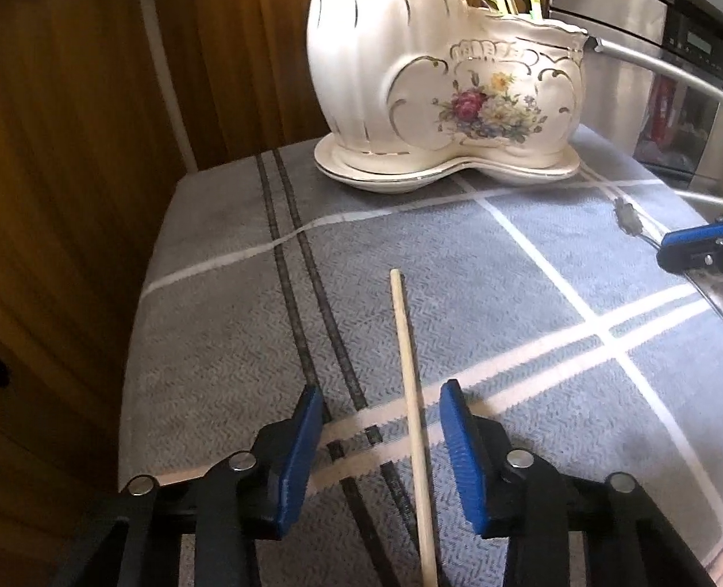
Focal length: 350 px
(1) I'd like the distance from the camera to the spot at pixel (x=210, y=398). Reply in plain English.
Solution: The camera sees the spot at pixel (x=210, y=398) at a depth of 131 millimeters.
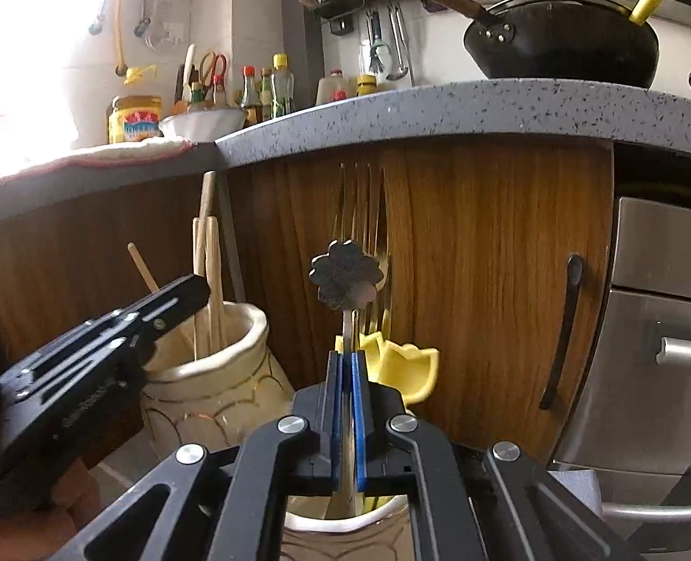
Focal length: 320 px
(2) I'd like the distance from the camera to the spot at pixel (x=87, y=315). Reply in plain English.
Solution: The camera sees the spot at pixel (x=87, y=315) at a depth of 292 millimeters.
